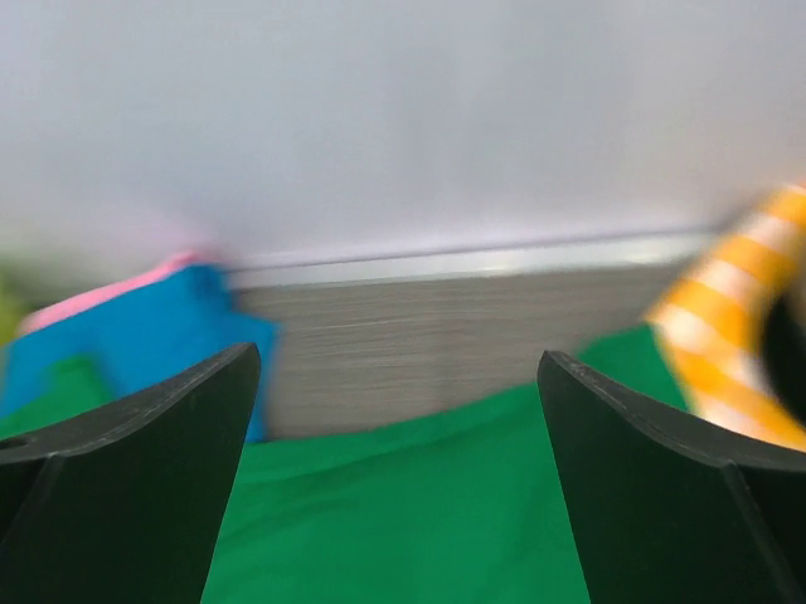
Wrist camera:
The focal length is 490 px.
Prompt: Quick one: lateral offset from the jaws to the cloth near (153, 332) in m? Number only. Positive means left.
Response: 0.212

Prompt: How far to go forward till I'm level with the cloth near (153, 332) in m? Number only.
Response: 0.163

